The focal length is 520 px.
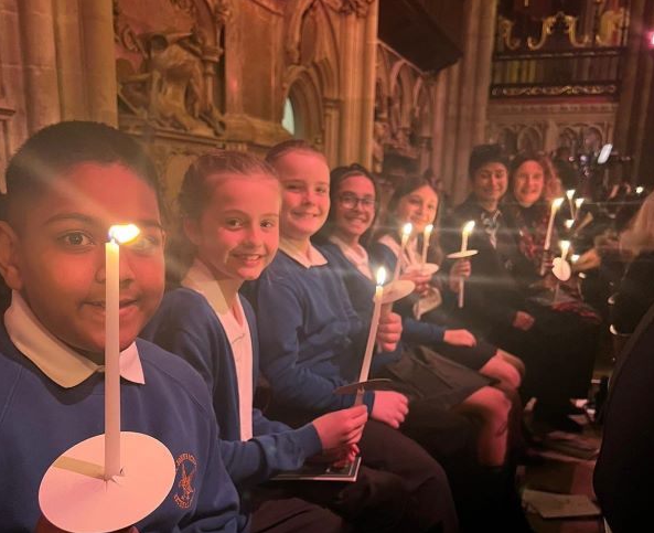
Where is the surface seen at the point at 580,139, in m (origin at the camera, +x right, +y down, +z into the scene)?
(6.01, -3.01, 12.23)

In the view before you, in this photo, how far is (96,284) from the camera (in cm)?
81

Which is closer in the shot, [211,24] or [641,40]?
[211,24]

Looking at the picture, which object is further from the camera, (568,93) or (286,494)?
(568,93)

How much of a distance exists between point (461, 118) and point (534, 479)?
31.6 feet

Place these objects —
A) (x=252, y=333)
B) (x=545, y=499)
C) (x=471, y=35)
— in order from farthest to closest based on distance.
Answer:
1. (x=471, y=35)
2. (x=545, y=499)
3. (x=252, y=333)

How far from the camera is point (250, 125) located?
4.01m

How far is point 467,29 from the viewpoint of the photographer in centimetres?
1133

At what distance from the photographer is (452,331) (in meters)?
2.37

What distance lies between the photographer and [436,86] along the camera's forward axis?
11.1m

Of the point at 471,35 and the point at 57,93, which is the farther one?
the point at 471,35

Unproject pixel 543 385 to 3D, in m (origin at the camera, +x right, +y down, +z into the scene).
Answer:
(1.43, 0.79, 3.40)

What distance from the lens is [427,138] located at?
35.0 ft

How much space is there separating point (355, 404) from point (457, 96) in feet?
36.8

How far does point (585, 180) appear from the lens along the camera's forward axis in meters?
7.48

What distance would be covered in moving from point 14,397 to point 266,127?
12.2 feet

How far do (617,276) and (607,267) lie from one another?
239 millimetres

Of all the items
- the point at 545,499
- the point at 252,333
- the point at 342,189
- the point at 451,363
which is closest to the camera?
the point at 252,333

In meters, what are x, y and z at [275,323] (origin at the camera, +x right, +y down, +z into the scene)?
(-0.14, 0.16, 1.42)

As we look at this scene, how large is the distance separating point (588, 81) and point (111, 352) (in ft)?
46.2

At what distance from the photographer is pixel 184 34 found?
3149mm

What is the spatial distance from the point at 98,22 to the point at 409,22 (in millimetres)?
6032

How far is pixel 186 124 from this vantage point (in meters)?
3.32
